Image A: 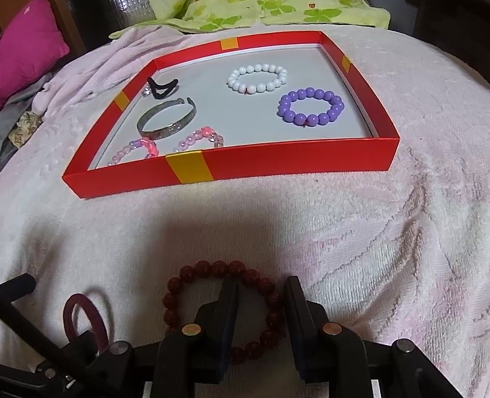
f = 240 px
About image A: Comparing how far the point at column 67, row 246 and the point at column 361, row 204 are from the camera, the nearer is the point at column 361, row 204.
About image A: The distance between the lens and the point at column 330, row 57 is 25.7 cm.
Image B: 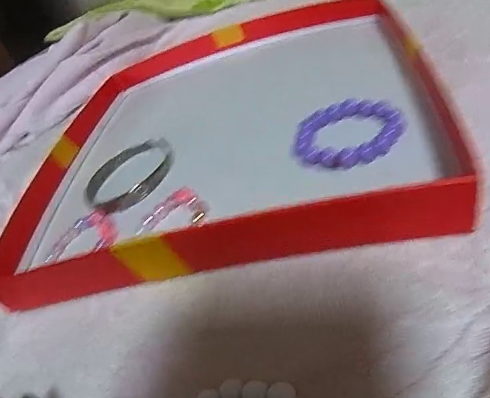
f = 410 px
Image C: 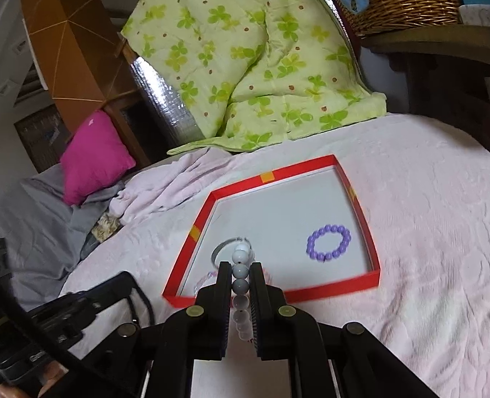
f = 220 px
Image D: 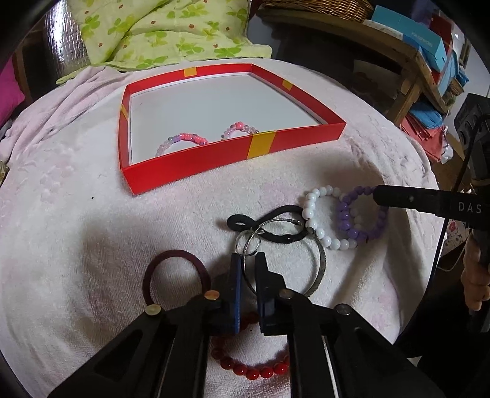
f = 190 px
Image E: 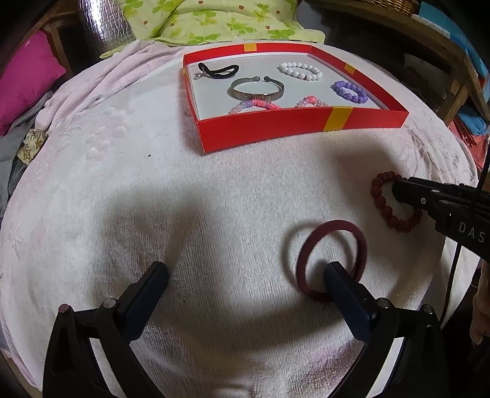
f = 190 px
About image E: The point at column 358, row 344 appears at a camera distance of 8.0 cm.
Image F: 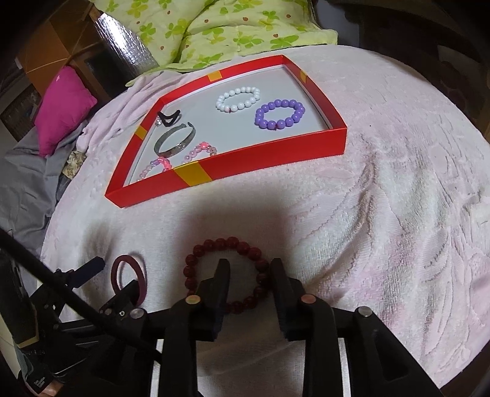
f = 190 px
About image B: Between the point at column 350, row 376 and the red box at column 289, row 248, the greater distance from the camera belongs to the red box at column 289, row 248.
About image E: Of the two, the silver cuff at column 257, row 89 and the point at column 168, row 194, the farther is the silver cuff at column 257, row 89.
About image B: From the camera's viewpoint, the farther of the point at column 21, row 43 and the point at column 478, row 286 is the point at column 21, row 43.
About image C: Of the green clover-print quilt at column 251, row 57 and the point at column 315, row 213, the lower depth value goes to the point at column 315, row 213.
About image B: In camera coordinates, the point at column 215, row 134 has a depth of 26.2 cm.
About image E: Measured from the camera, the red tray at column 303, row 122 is 14.1 cm away.
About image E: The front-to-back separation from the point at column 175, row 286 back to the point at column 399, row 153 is 4.6 cm.
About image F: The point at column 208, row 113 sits 23.5 cm from the camera.
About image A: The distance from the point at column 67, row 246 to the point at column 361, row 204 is 23.0 cm.
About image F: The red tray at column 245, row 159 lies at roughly 14.9 cm from the camera.
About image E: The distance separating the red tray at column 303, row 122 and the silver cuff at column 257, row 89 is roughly 9.0 cm.
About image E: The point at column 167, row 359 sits 8.0 cm from the camera.
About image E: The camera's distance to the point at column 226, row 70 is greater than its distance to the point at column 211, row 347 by 13.9 cm.
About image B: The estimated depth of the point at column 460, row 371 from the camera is 11.0 cm.
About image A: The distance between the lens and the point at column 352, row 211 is 13.6 cm.
